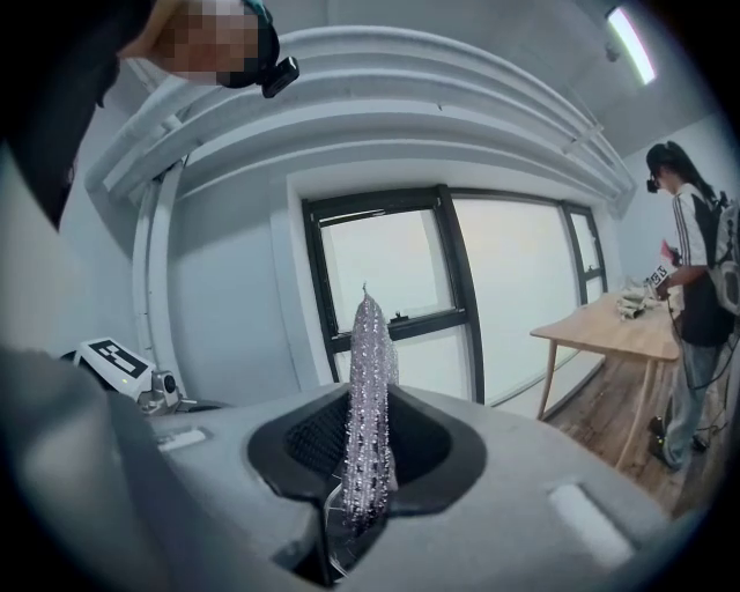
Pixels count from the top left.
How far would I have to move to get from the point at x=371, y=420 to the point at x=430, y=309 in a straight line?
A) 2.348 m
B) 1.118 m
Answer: B
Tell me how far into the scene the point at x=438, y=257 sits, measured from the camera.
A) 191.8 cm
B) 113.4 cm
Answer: B
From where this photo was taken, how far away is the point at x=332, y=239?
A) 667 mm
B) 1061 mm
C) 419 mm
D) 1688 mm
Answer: B
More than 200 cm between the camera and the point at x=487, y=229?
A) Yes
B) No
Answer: B
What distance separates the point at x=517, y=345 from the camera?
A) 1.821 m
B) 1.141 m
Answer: B
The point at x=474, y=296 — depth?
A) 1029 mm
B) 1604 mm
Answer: A
